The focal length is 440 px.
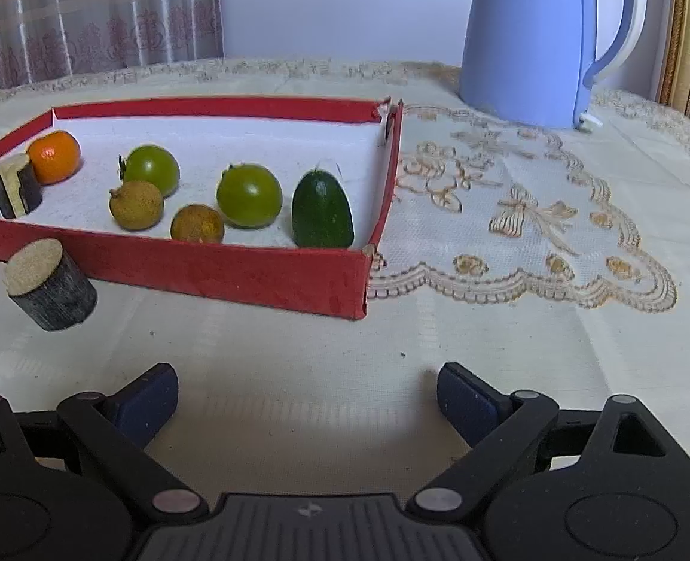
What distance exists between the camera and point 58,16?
0.755 metres

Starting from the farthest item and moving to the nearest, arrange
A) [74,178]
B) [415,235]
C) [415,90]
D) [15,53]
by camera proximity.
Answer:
[15,53] > [415,90] > [74,178] > [415,235]

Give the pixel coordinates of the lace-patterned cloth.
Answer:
[552, 235]

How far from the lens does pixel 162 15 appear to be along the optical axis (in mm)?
1058

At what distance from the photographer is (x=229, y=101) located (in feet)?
1.064

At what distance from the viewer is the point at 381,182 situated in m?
0.266

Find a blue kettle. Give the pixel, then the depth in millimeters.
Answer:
(546, 20), 358 millimeters

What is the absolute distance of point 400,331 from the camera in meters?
0.187

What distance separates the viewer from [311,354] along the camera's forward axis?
6.90 inches

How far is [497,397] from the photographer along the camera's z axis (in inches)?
4.00

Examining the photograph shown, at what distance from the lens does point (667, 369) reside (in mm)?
169

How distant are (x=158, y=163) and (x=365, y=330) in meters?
0.159

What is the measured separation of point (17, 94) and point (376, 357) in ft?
2.396

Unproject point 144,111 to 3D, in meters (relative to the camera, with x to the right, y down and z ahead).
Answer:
(-0.169, -0.144, 0.333)

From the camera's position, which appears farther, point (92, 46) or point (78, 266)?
point (92, 46)

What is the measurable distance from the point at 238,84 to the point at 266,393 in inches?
16.83

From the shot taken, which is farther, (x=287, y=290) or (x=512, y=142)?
(x=512, y=142)

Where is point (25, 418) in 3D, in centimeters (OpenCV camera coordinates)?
(-6.7, 3.1, 7.4)

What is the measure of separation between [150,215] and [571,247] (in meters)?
0.243
